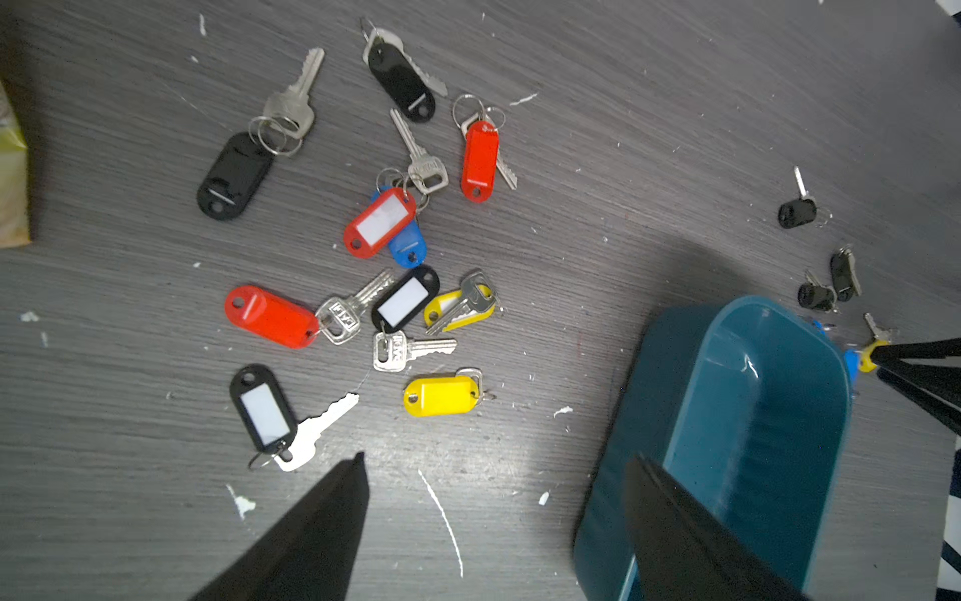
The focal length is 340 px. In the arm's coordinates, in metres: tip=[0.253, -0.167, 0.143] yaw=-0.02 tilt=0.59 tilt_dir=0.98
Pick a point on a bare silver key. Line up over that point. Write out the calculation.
Bare silver key: at (338, 314)
Where the gripper would land: (420, 379)
Offset right in the picture ≈ -0.049 m
Offset up in the picture ≈ 0.040 m
Picture right, in the arm's axes = (cos(yaw), sin(yaw)) = (cos(-0.02), sin(-0.02)) = (1.000, -0.020)
Picture up, in the arm's axes = (-sin(yaw), cos(yaw)) = (0.020, 1.000)
Move = offset right * picture right + offset up * picture up = -0.049 * (1.000, -0.020) + 0.040 * (0.020, 1.000) = (-0.048, 0.041) m
Goal = tip + move = (0.253, -0.167) + (-0.048, 0.041) = (0.205, -0.126) m
Distance to move = sqrt((-0.048)^2 + 0.041^2) = 0.063 m
Lined up already (within 0.02 m)? 0.063 >= 0.02, so no
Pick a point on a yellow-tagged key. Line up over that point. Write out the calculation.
Yellow-tagged key: at (432, 395)
Where the gripper would land: (420, 379)
Offset right in the picture ≈ 0.006 m
Offset up in the picture ≈ -0.010 m
Picture right, in the arm's axes = (cos(yaw), sin(yaw)) = (cos(-0.02), sin(-0.02)) = (1.000, -0.020)
Picture up, in the arm's axes = (-sin(yaw), cos(yaw)) = (0.020, 1.000)
Move = offset right * picture right + offset up * picture up = 0.006 * (1.000, -0.020) + (-0.010) * (0.020, 1.000) = (0.006, -0.010) m
Goal = tip + move = (0.253, -0.167) + (0.006, -0.010) = (0.259, -0.177) m
Distance to move = sqrt(0.006^2 + (-0.010)^2) = 0.012 m
Lined up already (within 0.02 m)? 0.012 < 0.02, so yes
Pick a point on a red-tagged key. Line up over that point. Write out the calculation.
Red-tagged key: at (265, 314)
Where the gripper would land: (420, 379)
Offset right in the picture ≈ -0.086 m
Offset up in the picture ≈ 0.041 m
Picture right, in the arm's axes = (cos(yaw), sin(yaw)) = (cos(-0.02), sin(-0.02)) = (1.000, -0.020)
Picture up, in the arm's axes = (-sin(yaw), cos(yaw)) = (0.020, 1.000)
Move = offset right * picture right + offset up * picture up = -0.086 * (1.000, -0.020) + 0.041 * (0.020, 1.000) = (-0.085, 0.043) m
Goal = tip + move = (0.253, -0.167) + (-0.085, 0.043) = (0.168, -0.124) m
Distance to move = sqrt((-0.085)^2 + 0.043^2) = 0.095 m
Lined up already (within 0.02 m)? 0.095 >= 0.02, so no
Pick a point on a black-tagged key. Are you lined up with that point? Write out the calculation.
Black-tagged key: at (242, 166)
Where the gripper would land: (420, 379)
Offset right in the picture ≈ -0.096 m
Offset up in the picture ≈ 0.117 m
Picture right, in the arm's axes = (cos(yaw), sin(yaw)) = (cos(-0.02), sin(-0.02)) = (1.000, -0.020)
Picture up, in the arm's axes = (-sin(yaw), cos(yaw)) = (0.020, 1.000)
Move = offset right * picture right + offset up * picture up = -0.096 * (1.000, -0.020) + 0.117 * (0.020, 1.000) = (-0.094, 0.119) m
Goal = tip + move = (0.253, -0.167) + (-0.094, 0.119) = (0.159, -0.048) m
Distance to move = sqrt((-0.094)^2 + 0.119^2) = 0.152 m
Lined up (within 0.02 m)? 0.152 >= 0.02, so no
